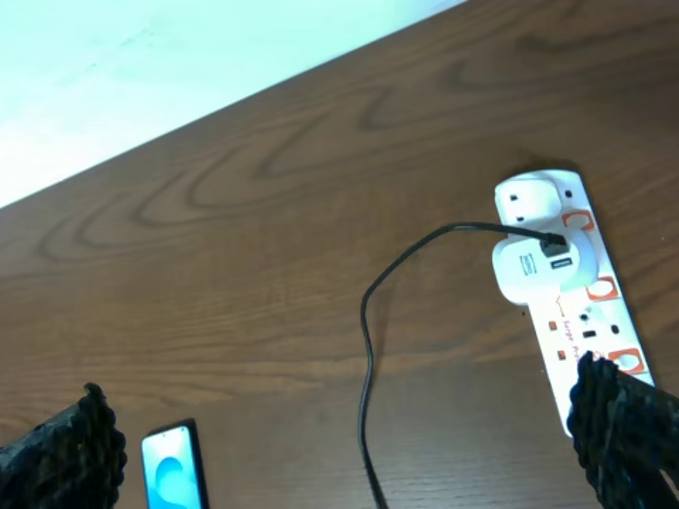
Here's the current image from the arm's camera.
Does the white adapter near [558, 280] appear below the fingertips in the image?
No.
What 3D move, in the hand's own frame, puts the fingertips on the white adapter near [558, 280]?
Right by 159 mm, down by 80 mm, forward by 213 mm.
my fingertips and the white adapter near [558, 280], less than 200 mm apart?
No.
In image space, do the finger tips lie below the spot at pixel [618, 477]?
No.
